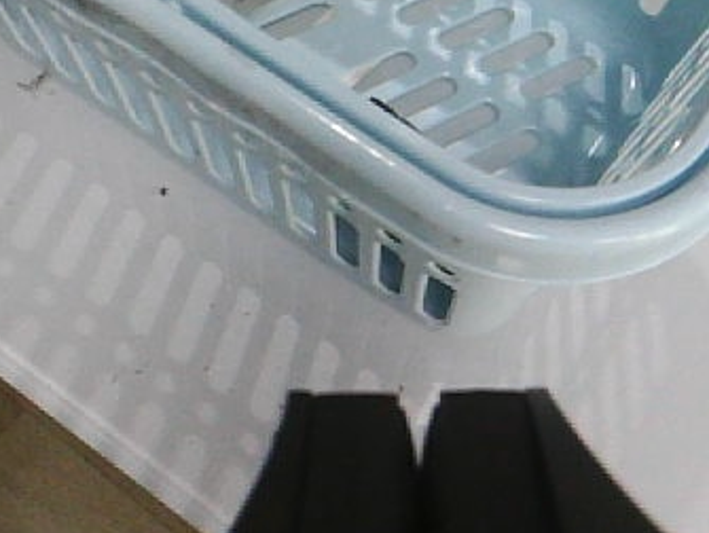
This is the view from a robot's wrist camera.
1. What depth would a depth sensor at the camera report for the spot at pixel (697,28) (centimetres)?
Roughly 40.9 cm from the viewpoint.
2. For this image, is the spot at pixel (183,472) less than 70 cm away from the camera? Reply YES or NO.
YES.
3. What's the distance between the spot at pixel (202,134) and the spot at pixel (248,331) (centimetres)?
Best guess: 8.4 cm.
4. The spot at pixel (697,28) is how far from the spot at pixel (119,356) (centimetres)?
Close to 26.2 cm.
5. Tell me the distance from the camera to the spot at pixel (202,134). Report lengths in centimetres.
37.3 cm, roughly.
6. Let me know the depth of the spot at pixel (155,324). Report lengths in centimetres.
Roughly 41.3 cm.
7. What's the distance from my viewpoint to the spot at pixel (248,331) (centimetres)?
Maybe 41.3 cm.
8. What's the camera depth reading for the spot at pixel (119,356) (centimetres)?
About 40.8 cm from the camera.
